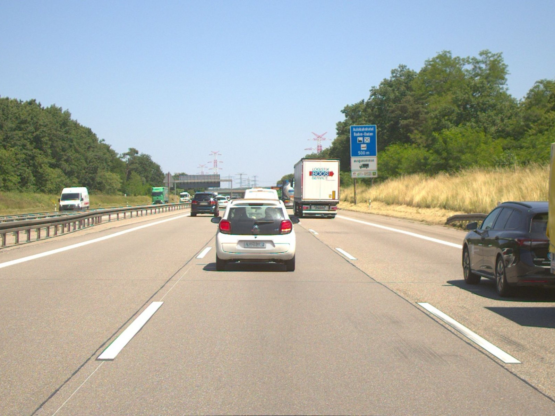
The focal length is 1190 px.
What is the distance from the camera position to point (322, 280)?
70.0ft

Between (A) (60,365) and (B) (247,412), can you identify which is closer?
(B) (247,412)

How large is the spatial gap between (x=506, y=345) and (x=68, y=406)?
5.61 metres

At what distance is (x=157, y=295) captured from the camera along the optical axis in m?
18.1

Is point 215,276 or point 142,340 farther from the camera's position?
point 215,276

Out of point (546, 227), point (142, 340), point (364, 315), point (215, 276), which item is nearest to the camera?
point (142, 340)

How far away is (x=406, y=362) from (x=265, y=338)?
212cm

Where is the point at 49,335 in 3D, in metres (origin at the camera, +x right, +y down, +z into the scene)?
(-2.48, 1.38, 12.91)

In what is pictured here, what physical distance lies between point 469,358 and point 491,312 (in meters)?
4.53

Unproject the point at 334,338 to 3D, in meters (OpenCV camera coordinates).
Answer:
(0.62, 1.41, 12.94)

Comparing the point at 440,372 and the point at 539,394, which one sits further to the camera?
the point at 440,372

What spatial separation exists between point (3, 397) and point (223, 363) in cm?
244

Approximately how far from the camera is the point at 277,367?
1065 cm

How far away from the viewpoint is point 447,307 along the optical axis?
16805mm

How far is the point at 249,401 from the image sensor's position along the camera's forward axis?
890 centimetres

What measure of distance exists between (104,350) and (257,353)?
1.51m

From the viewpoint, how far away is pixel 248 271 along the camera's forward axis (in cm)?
2399

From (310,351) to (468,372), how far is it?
176 cm

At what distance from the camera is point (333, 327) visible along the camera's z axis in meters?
14.0

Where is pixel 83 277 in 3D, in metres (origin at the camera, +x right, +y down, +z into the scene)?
(-3.47, 1.25, 21.28)

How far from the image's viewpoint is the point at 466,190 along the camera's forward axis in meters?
77.4

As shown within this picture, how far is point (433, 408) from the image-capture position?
28.5 ft

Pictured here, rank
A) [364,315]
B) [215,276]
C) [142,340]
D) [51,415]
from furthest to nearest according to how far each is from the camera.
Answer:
[215,276], [364,315], [142,340], [51,415]
